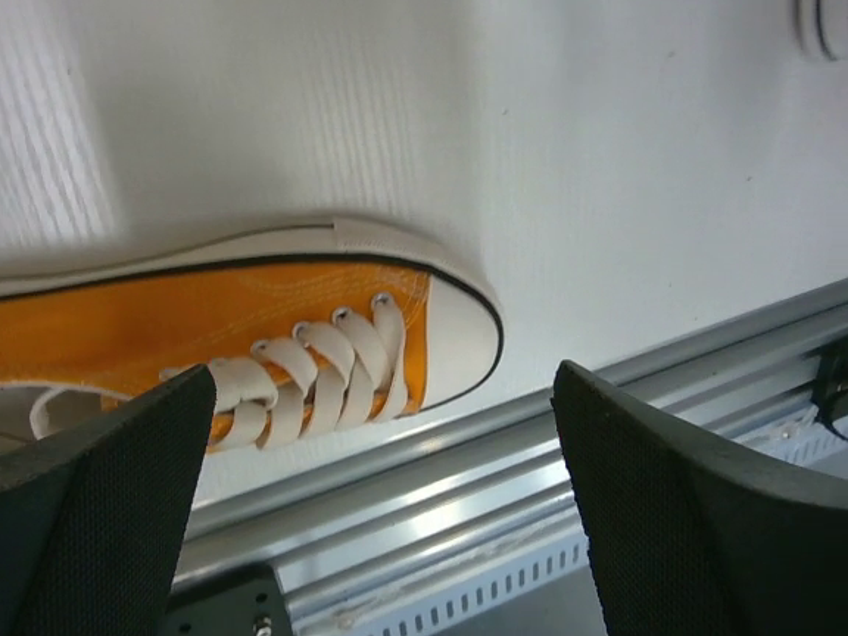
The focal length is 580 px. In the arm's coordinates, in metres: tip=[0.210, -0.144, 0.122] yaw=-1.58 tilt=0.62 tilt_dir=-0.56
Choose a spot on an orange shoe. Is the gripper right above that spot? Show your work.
Orange shoe: pixel (339, 324)
Spot straight below the gripper: (306, 280)
Error right in the picture ~ 0.010 m
Error up in the picture ~ -0.016 m
Picture right, in the arm's axes = (cos(yaw), sin(yaw)) = (cos(-1.58), sin(-1.58)) = (-0.009, -1.000)
Picture up, in the arm's axes = (-sin(yaw), cos(yaw)) = (1.000, -0.009)
Move = error right * picture right + error up * picture up = 0.010 * (-0.009, -1.000) + (-0.016) * (1.000, -0.009) = (-0.016, -0.010) m
New position = tip + move = (0.210, -0.144) + (-0.016, -0.010) = (0.194, -0.154) m
Distance to move = sqrt((-0.016)**2 + (-0.010)**2) = 0.019 m
Lined up (within 0.02 m)? 0.019 < 0.02, so yes
